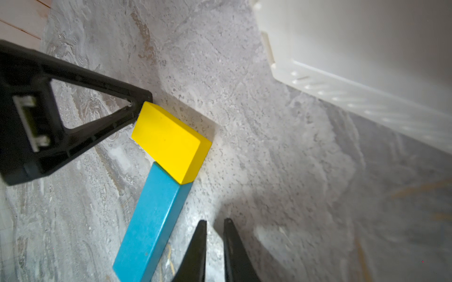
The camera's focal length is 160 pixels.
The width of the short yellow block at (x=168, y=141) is 3 cm.
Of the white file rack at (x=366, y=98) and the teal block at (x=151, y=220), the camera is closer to the white file rack.
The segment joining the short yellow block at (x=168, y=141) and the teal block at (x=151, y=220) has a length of 5 cm.
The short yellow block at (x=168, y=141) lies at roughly 10 cm from the camera.
